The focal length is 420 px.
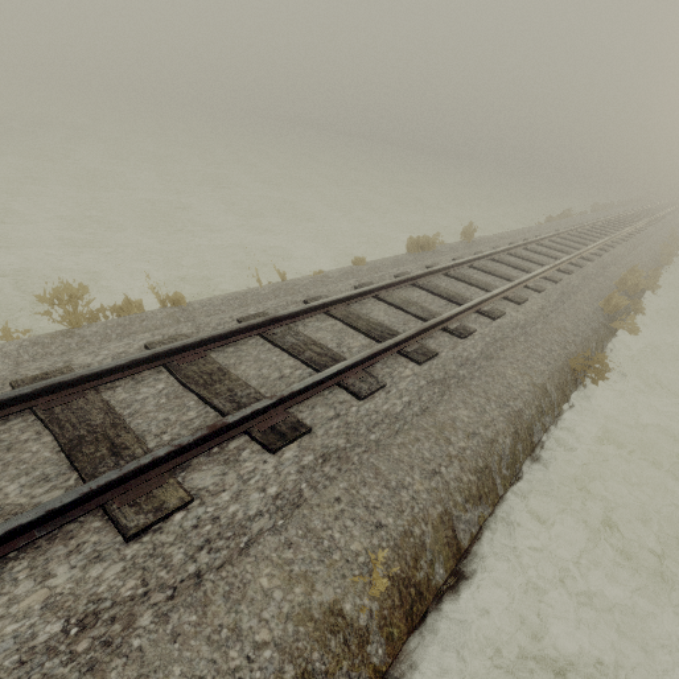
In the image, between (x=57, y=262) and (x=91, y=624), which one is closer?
(x=91, y=624)

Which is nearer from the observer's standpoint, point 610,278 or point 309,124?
point 610,278

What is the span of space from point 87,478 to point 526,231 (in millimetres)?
18519

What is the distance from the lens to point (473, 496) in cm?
469

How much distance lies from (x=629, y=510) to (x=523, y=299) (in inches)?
190

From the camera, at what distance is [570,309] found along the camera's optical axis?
9.90 m

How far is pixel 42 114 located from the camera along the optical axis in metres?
31.0

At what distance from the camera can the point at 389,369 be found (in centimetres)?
601

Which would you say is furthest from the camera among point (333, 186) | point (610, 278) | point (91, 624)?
point (333, 186)

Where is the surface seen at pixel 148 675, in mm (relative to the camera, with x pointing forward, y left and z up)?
(2699, 1177, -2084)

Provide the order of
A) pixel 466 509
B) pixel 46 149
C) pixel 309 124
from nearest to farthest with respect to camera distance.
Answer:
pixel 466 509
pixel 46 149
pixel 309 124

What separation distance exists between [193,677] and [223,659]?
0.19 m

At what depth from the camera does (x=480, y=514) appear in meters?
4.74

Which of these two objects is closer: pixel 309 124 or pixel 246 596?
pixel 246 596

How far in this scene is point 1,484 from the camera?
3.56 metres

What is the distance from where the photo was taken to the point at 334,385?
17.9 ft

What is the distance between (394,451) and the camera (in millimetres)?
4757

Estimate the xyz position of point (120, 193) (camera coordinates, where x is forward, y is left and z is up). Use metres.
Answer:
(16.59, 8.34, 5.61)

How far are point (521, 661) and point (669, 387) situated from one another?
8484mm

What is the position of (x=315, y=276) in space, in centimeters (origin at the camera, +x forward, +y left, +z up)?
(925, 51, 138)

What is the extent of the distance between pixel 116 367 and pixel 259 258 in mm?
8731

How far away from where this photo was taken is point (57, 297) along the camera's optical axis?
6.19 metres
